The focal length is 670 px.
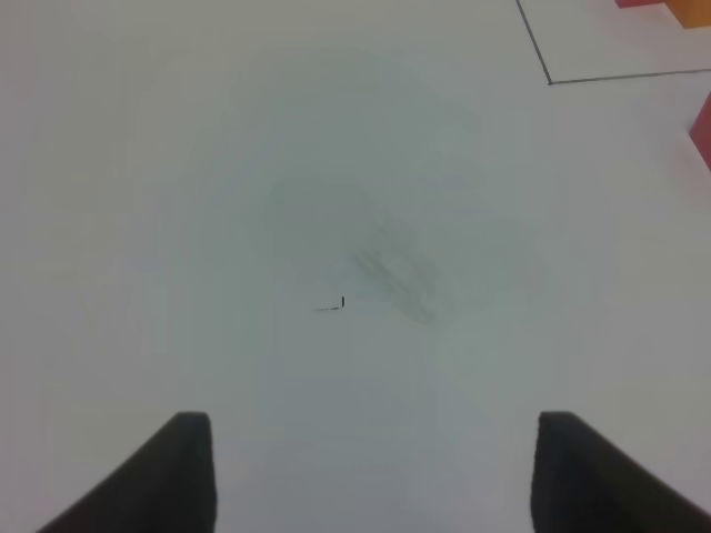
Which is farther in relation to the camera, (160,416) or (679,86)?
(679,86)

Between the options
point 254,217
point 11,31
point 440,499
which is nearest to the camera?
point 440,499

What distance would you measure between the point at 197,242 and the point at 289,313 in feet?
0.269

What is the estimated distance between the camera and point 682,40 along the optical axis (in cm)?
53.4

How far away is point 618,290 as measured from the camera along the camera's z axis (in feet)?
1.353

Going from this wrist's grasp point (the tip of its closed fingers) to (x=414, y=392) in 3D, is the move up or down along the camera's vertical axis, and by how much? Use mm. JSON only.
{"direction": "down", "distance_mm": 38}

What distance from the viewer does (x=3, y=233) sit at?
17.34 inches

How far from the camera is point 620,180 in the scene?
45.9 centimetres

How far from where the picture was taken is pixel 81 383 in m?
0.384

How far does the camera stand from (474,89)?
20.01 inches

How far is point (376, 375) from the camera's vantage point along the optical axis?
0.384m

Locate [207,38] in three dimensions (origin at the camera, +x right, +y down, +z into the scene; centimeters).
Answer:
(-12.3, -18.6, 54.3)

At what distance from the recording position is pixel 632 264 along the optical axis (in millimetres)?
422

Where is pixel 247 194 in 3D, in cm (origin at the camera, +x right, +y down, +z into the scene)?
(-7.7, -5.1, 45.6)

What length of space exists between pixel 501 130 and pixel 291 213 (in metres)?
0.164

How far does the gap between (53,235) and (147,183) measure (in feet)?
0.223

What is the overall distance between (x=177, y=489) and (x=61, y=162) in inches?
16.89

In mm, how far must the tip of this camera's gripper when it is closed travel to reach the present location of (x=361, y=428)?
250

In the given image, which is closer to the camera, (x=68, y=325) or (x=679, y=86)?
(x=68, y=325)

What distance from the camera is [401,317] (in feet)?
1.325

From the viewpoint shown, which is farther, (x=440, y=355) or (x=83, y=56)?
(x=83, y=56)

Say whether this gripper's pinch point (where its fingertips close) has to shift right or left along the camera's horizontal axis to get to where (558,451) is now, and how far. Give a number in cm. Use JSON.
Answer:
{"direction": "right", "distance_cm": 2.8}

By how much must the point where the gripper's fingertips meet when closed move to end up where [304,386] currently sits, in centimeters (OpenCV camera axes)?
(-3.5, 3.6, 25.7)

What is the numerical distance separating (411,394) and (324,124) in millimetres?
216

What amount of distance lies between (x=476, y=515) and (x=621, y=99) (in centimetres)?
32.5

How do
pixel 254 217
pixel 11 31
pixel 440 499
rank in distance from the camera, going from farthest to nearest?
pixel 11 31
pixel 254 217
pixel 440 499

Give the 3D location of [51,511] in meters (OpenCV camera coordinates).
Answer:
(-0.158, 0.123, 0.346)
